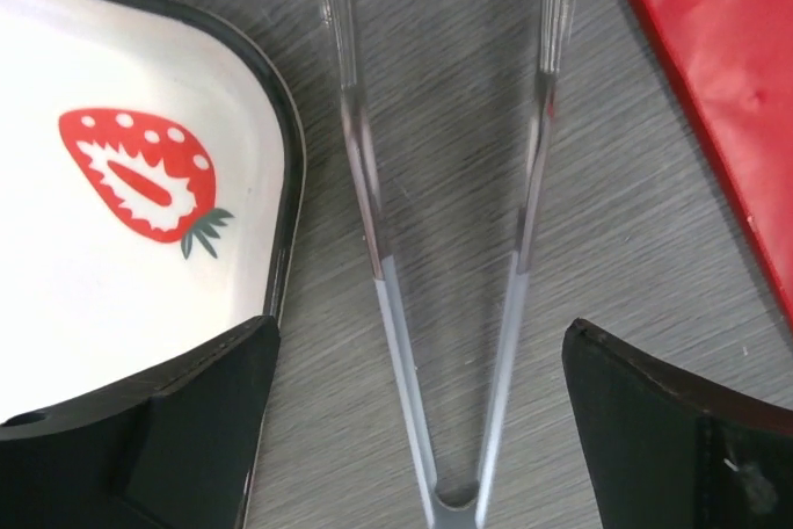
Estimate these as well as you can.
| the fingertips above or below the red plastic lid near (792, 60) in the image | below |
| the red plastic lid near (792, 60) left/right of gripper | right |
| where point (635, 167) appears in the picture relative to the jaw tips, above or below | above |
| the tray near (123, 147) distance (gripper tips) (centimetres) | 12.6 |
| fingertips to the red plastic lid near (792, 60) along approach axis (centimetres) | 6.5 |
